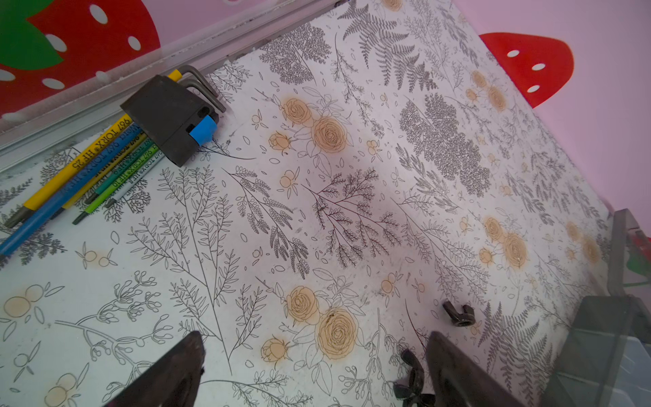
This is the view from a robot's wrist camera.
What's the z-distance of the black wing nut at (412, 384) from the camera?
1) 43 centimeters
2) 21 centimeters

2)

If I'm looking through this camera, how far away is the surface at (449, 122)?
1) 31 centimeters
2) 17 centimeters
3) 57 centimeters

1)

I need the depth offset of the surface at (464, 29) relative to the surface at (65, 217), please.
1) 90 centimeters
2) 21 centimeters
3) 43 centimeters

2)

